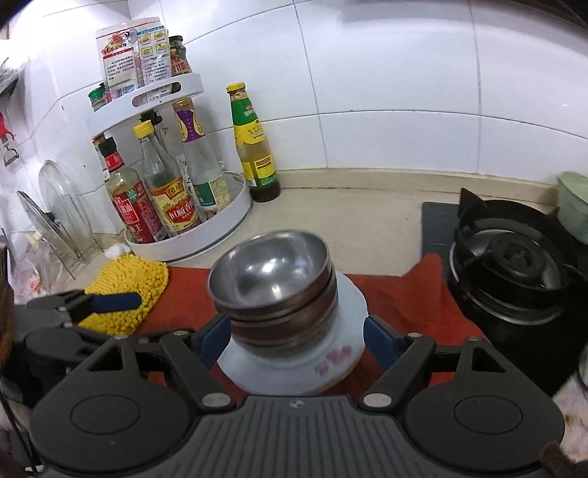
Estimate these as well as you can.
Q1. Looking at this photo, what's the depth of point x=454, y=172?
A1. It's roughly 482 millimeters from the lens.

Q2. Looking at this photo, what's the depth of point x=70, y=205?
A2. It's roughly 523 millimeters from the lens.

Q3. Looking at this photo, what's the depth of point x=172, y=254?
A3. It's roughly 469 millimeters from the lens.

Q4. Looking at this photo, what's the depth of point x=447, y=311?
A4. It's roughly 260 millimeters from the lens.

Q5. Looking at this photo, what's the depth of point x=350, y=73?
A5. It's roughly 439 millimeters from the lens.

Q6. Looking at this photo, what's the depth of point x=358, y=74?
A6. It's roughly 435 millimeters from the lens.

